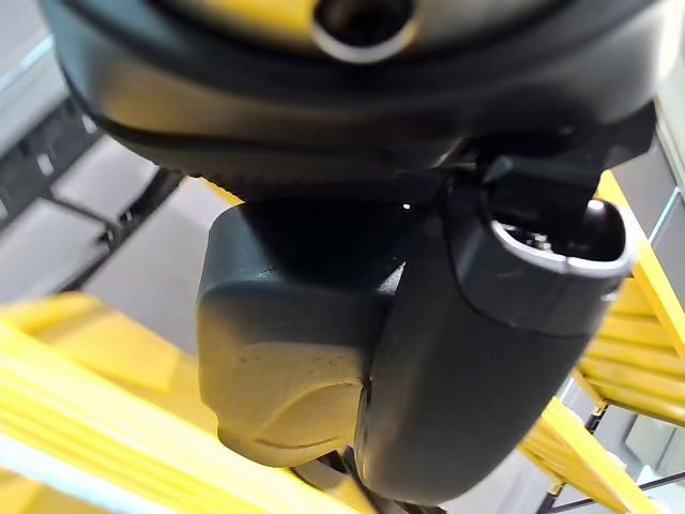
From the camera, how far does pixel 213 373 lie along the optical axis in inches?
3.61

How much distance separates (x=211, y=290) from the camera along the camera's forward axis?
0.077m

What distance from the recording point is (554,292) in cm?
5.6

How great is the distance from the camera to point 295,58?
45mm

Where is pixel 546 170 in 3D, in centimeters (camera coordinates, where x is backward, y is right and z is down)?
(-5.4, 3.2, -1.7)

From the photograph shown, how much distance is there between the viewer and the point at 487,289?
5.8 centimetres

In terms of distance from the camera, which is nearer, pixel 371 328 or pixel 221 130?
pixel 221 130

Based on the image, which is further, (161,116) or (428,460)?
(428,460)

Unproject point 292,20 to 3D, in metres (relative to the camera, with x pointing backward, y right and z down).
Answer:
(-0.041, -0.008, -0.032)

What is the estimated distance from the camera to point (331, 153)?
5.7cm

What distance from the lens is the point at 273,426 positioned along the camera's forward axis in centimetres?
10.5

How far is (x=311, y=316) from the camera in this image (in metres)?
0.077

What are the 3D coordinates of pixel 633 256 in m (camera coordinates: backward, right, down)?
(-0.056, 0.048, -0.003)

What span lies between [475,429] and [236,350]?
0.061 m

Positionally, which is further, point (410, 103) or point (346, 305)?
point (346, 305)

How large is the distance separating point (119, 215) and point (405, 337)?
2.630 ft

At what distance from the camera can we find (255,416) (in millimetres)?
101

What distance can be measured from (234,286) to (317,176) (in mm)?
32

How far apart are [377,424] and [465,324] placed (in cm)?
3.9

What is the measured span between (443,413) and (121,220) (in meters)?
0.807
